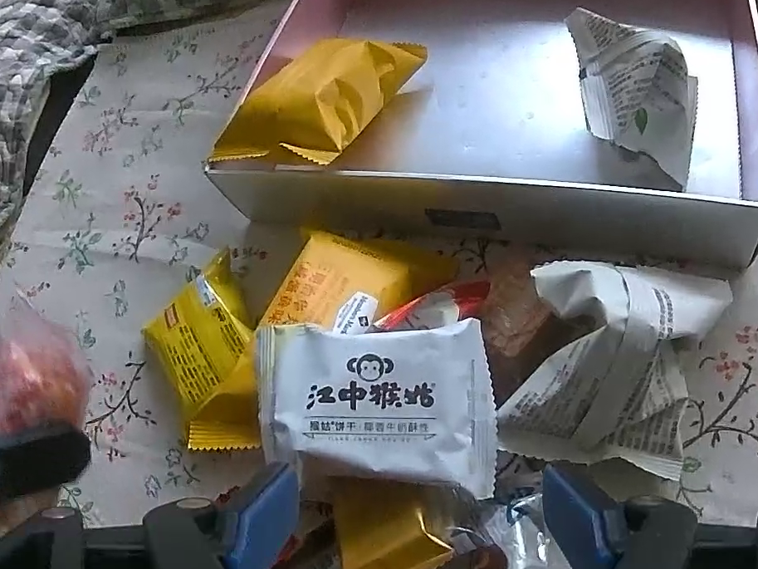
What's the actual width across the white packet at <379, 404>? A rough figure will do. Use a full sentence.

A grasp on the white packet at <379, 404> requires a jaw opening of about 48 mm.

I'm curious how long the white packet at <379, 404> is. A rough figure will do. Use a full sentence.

The maximum extent of the white packet at <379, 404> is roughly 82 mm.

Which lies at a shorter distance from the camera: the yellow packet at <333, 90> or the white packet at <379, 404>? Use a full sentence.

In the depth comparison of the yellow packet at <333, 90> and the white packet at <379, 404>, the closer one is the white packet.

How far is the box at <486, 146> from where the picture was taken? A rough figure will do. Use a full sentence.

From where the picture was taken, the box at <486, 146> is about 295 mm away.

